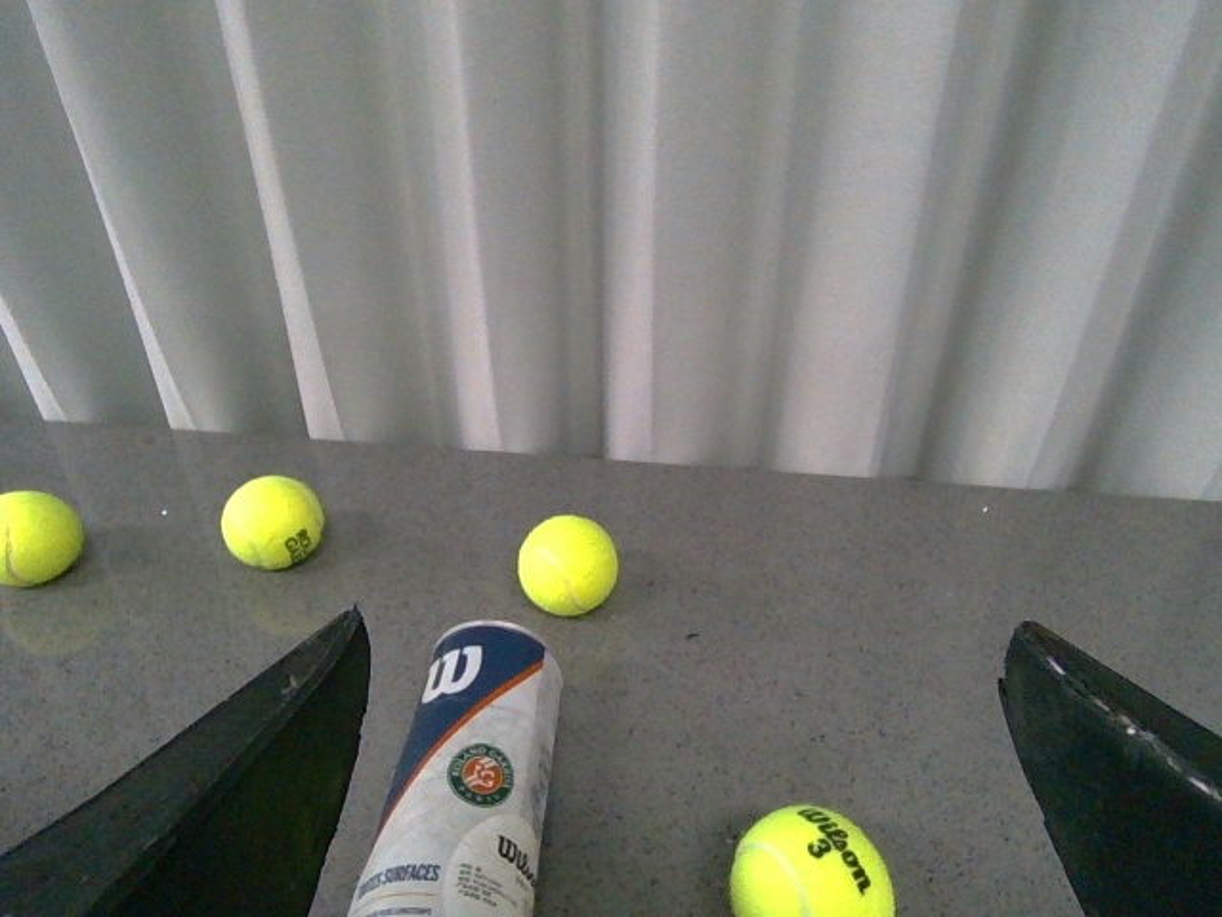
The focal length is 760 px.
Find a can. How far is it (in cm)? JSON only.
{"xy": [455, 849], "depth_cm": 31.2}
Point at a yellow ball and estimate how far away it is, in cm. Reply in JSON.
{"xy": [804, 860], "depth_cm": 31.4}
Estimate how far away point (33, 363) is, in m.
0.741
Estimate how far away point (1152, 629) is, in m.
0.528
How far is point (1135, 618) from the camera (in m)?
0.540
